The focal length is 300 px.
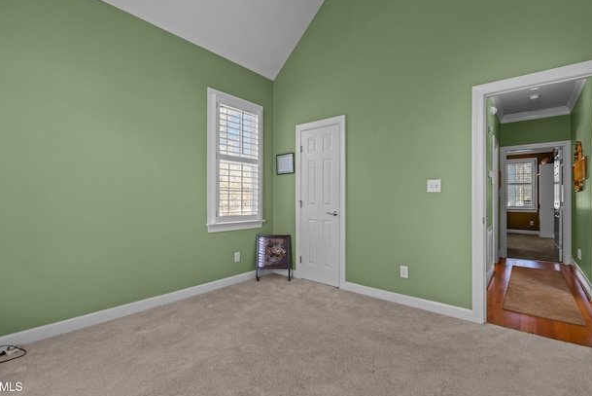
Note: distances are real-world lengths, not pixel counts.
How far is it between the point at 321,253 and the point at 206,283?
144 cm

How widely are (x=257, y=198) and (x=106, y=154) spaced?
186cm

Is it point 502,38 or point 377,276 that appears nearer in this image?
point 502,38

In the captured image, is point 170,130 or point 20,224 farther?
point 170,130

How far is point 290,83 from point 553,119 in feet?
15.9

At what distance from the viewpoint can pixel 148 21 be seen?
3.03 m

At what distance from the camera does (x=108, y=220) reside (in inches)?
110

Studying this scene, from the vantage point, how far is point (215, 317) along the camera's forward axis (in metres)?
2.81

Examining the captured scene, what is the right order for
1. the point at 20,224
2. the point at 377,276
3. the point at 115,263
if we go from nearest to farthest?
the point at 20,224
the point at 115,263
the point at 377,276

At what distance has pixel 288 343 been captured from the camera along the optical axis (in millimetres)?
2314

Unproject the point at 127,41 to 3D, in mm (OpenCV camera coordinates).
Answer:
(-1582, -1474, 2900)

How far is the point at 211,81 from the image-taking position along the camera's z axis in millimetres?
3604

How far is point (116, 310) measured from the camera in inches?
111

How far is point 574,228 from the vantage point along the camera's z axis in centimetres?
457

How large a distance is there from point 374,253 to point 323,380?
5.77ft

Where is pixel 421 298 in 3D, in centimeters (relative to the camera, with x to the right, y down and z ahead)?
(125, 100, 301)

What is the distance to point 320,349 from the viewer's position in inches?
87.5

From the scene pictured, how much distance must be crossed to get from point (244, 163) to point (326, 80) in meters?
1.48

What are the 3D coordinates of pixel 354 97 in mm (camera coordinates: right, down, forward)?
(683, -1165, 3535)

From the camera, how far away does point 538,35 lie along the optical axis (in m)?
2.38

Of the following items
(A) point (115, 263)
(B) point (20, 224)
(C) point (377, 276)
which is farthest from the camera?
(C) point (377, 276)

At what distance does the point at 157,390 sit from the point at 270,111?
3521mm
